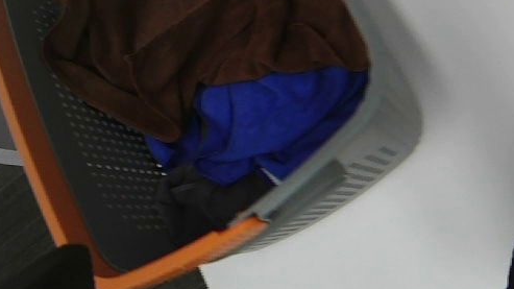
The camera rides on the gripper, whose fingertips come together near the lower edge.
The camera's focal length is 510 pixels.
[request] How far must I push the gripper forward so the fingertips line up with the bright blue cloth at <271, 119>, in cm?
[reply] Roughly 30.9 centimeters.
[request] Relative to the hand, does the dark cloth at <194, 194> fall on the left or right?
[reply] That's left.
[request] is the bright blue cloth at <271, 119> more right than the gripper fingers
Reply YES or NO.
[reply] NO
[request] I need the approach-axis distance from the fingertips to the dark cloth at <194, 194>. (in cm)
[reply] That'd be 31.2 centimeters.
